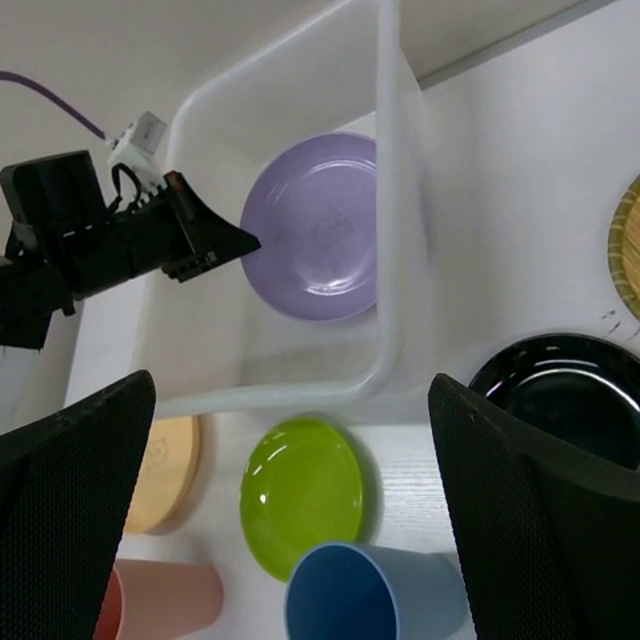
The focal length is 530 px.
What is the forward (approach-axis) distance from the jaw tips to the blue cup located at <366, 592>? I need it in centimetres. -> 1.0 centimetres
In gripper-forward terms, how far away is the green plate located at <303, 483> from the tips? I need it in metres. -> 0.122 metres
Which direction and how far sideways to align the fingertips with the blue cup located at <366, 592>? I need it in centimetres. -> 4.7 centimetres to the right
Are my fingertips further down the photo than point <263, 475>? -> no
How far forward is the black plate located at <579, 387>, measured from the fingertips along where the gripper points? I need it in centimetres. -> 12.3 centimetres
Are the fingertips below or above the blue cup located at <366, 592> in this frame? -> above
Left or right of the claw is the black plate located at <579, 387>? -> right
